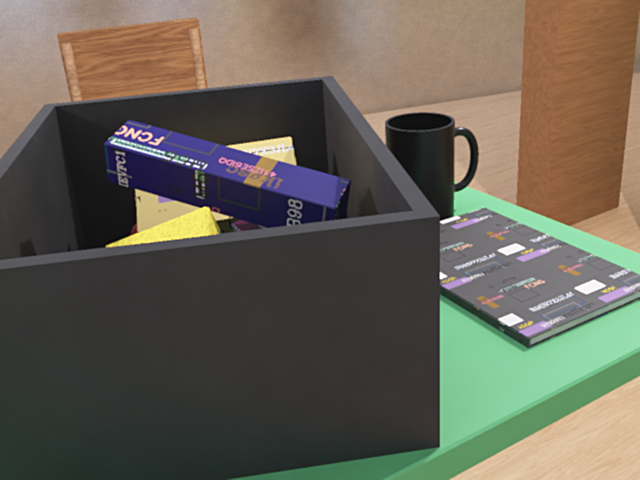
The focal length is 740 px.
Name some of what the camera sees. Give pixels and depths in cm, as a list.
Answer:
- mug [431, 155]: 79.3 cm
- box [223, 178]: 56.8 cm

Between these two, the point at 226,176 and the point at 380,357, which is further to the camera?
the point at 226,176

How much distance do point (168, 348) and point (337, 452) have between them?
0.14 m

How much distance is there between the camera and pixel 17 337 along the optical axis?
1.395 ft

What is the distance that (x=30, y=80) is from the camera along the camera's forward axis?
3713 mm

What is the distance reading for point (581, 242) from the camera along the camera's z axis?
0.77 metres

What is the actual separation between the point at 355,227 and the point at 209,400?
143 millimetres

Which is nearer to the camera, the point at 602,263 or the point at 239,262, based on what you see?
the point at 239,262

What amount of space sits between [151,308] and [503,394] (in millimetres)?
273

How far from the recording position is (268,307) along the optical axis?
1.445ft

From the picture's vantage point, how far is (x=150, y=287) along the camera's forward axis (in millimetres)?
424

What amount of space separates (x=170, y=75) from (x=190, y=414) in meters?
2.00

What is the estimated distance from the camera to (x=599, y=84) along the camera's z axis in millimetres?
2569

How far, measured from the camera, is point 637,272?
705 millimetres

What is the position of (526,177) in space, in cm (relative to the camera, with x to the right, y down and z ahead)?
(74.7, -22.6, 268.6)

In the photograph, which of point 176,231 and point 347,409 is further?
point 176,231

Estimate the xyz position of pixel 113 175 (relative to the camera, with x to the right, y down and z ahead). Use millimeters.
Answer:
(-168, -53, 605)

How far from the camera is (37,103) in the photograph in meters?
3.76
